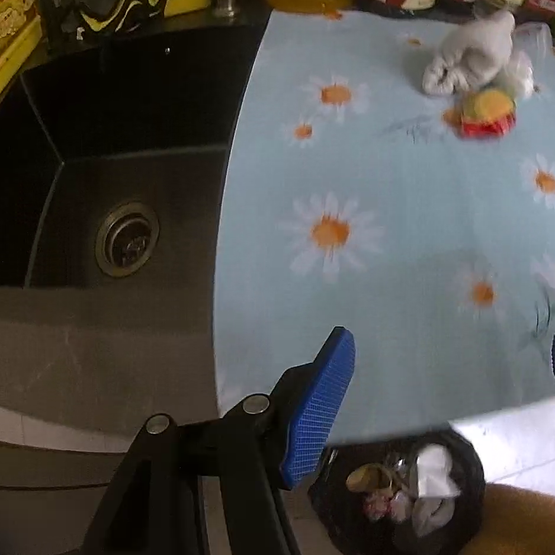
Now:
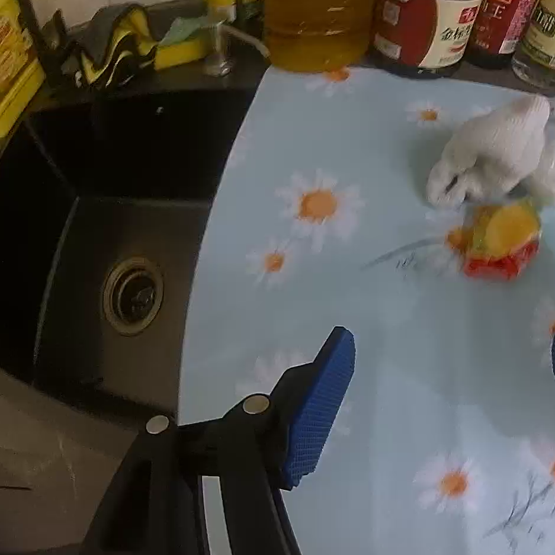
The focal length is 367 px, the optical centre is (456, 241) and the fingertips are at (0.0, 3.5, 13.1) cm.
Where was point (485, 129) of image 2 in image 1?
[469, 29]
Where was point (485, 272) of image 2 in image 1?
[477, 134]
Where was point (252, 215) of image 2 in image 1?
[280, 102]
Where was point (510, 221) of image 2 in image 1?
[492, 99]
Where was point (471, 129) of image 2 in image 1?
[457, 32]
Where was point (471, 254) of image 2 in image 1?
[464, 121]
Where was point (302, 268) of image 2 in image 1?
[328, 135]
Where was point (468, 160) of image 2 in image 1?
[456, 53]
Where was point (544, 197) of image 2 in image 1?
[515, 87]
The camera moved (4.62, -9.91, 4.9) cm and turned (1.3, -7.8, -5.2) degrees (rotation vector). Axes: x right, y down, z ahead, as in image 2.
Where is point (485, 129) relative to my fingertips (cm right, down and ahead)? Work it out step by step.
Same point in image 1: (469, 29)
Lens distortion: too large to triangulate
Estimated depth ≈ 22.4 cm
Right of the camera ≈ 1.9 cm
Down from the camera ≈ -7.1 cm
From the fingertips = (right, down, depth) − fingertips = (1.9, -7.1, 22.4) − (0.0, 3.5, 13.1) = (1.9, -10.6, 9.3) cm
Between the fingers? no
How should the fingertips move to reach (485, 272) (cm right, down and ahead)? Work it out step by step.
Same point in image 1: (477, 134)
Lens distortion: small
Without the rotation = (477, 134) rotated by (-1.3, 7.8, 5.2) degrees = (537, 146)
Shift in y = 146 − 272 = -126 px
Pixels from centre = 146 − 241 = -95 px
Depth = (focal length × move down − pixels from centre × move ahead) ÷ shift = (367 × (-9.91) − (-95) × 4.9) ÷ (-126) = (-3636.97 − (-465.5)) ÷ (-126) = -3171.47 ÷ (-126) = 25.2 cm
Right of the camera = (x − centre x) × depth ÷ focal length = (485 − 456) × 25.2 ÷ 367 = 2.0 cm
Down from the camera = (y − centre y) × depth ÷ focal length = (272 − 241) × 25.2 ÷ 367 = 2.1 cm
From the fingertips = (right, down, depth) − fingertips = (2.0, 2.1, 25.2) − (0.0, 3.5, 13.1) = (2.0, -1.4, 12.1) cm
Between the fingers? no
